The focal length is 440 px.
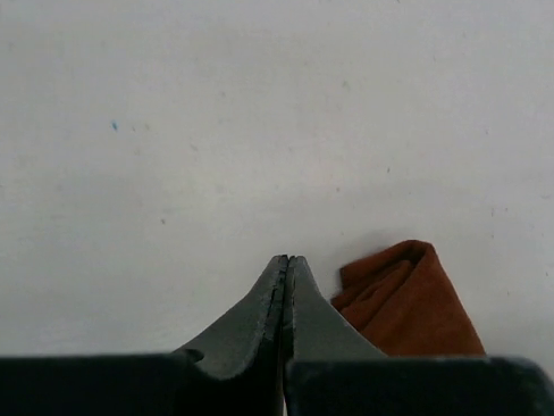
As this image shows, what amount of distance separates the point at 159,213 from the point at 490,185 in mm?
258

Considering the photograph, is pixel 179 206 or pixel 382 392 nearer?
pixel 382 392

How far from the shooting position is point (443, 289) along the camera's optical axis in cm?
28.4

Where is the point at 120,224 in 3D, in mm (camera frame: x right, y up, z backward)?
(-91, -9, -268)

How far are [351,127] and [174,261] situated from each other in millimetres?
152

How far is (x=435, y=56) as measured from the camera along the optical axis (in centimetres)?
34.2

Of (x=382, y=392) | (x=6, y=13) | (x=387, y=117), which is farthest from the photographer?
(x=387, y=117)

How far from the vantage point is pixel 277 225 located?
0.968 ft

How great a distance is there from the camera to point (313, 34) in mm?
312

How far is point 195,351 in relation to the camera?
7.6 cm

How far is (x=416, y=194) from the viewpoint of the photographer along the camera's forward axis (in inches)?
12.90

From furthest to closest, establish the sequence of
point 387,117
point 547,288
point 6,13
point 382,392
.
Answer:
1. point 547,288
2. point 387,117
3. point 6,13
4. point 382,392

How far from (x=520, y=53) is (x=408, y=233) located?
0.201 meters

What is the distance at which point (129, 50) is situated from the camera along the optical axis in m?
0.275

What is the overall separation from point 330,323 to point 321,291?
0.704 feet

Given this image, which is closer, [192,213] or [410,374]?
[410,374]

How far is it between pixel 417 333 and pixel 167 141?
19.6cm

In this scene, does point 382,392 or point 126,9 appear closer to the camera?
point 382,392

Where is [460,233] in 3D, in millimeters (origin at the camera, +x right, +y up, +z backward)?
(144, -20, -337)

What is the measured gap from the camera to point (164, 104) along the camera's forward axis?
27.9 cm

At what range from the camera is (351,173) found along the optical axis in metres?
0.313

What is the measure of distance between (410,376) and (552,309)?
0.404 metres

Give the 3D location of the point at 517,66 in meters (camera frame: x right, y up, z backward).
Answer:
(0.212, 0.125, -0.367)
